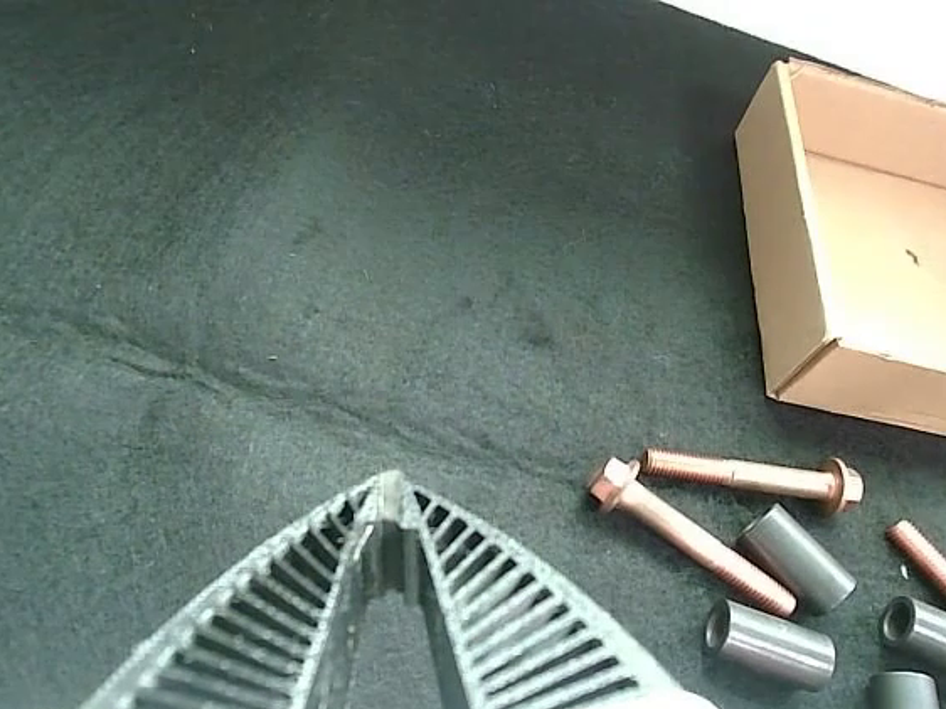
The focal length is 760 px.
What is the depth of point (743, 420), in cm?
27.5
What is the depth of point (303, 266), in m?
0.264
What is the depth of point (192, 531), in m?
0.210
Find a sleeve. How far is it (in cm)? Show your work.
Location: (768, 647)
Edge pixels: (760, 673), (780, 618)
Apparent span = √((780 - 760)² + (673 - 618)²) = 59 px
Real span ≈ 1.7 cm
Depth = focal length · real span / apparent span = 760 · 1.7 / 59 = 21.9 cm
